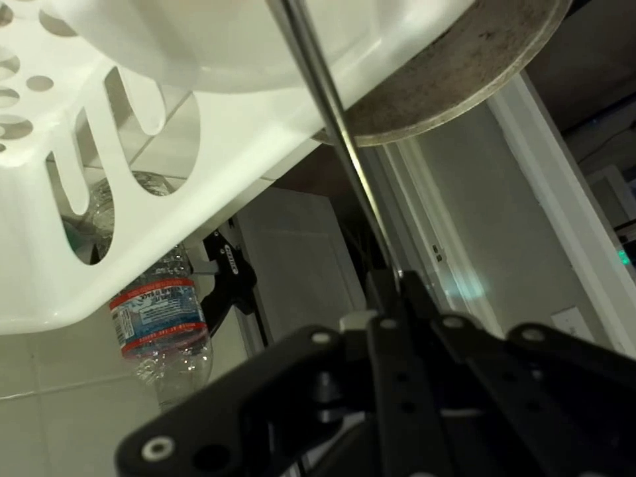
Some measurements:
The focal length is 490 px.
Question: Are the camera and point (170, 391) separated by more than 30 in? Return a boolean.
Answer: False

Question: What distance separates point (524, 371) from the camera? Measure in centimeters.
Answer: Approximately 10.0 cm.

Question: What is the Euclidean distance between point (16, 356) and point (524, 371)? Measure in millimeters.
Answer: Straight line: 538 mm.

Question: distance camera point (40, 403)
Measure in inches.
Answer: Approximately 19.3 in.

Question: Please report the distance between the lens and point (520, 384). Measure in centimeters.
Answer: Estimated at 9.5 cm.

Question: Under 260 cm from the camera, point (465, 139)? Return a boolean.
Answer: True

